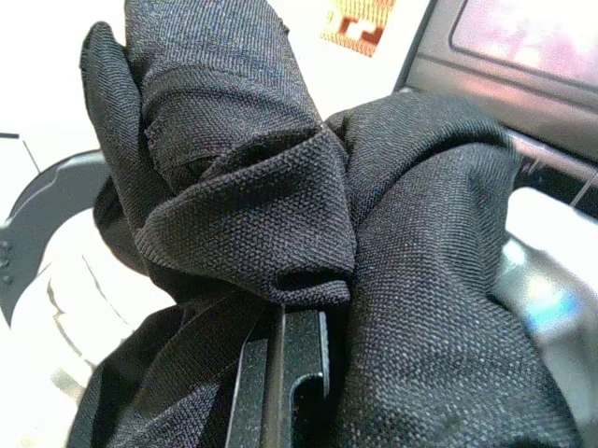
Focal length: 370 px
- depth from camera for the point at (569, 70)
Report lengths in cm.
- Around 27.1 cm.
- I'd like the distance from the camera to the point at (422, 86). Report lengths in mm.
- Around 349 mm.
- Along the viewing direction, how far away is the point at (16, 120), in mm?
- Close to 1334 mm.
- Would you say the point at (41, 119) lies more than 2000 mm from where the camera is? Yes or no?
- No
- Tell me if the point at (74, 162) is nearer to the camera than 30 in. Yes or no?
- Yes
